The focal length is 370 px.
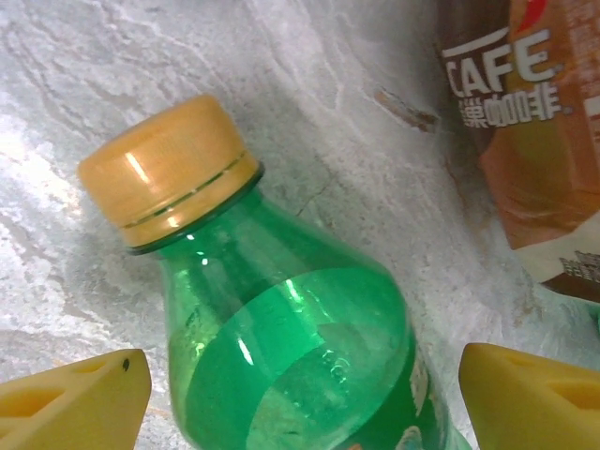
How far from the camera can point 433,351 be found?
0.149 meters

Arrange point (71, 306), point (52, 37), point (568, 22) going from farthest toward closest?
point (71, 306) > point (52, 37) > point (568, 22)

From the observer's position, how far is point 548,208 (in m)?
0.086

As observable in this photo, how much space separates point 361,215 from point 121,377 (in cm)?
8.1

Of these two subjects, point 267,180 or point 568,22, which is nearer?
point 568,22

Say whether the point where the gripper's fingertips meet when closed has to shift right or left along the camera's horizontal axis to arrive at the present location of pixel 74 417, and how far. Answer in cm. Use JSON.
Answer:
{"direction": "left", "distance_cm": 4.2}

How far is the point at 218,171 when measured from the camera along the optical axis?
75mm

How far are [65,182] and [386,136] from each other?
0.092 m

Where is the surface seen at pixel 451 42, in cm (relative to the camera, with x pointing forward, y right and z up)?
(8.7, 3.6, 4.4)

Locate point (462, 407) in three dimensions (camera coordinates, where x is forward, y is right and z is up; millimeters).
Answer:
(165, 73, -83)

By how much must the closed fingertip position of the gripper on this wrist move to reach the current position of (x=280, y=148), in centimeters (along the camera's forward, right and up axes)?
(1.4, -0.7, 5.8)

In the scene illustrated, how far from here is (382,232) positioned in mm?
125

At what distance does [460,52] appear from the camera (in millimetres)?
84

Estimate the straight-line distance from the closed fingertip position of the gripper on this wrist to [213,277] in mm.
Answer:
35

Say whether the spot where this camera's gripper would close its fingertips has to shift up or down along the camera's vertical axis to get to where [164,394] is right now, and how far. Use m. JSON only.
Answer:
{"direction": "down", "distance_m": 0.023}

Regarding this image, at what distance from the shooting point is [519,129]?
8.1 centimetres

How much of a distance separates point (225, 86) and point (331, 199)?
4.5cm

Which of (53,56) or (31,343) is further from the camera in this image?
(31,343)

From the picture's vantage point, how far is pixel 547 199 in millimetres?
85

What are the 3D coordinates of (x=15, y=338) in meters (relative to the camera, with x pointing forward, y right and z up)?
(0.107, -0.084, -0.034)

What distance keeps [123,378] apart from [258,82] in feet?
0.266

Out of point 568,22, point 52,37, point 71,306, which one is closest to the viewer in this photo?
point 568,22

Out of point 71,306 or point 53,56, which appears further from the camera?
point 71,306

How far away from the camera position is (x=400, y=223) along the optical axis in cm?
12.5

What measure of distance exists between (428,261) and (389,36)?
7.6cm

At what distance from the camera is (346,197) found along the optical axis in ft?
0.384
